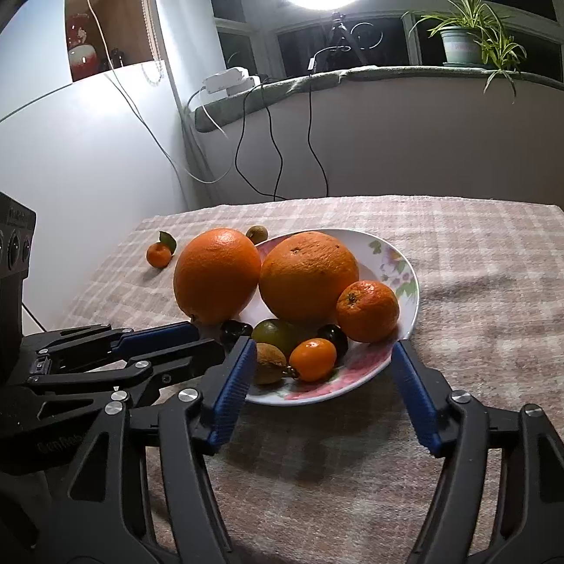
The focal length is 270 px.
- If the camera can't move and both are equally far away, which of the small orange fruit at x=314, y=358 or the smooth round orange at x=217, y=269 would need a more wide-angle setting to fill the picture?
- the smooth round orange
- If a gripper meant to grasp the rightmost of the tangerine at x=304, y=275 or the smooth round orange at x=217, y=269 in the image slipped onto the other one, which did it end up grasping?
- the smooth round orange
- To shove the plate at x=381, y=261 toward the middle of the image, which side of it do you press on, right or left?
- right
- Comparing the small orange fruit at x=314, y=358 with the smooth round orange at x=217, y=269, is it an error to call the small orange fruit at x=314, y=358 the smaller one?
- no
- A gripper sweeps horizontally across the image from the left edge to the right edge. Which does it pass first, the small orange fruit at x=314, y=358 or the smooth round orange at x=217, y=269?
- the smooth round orange
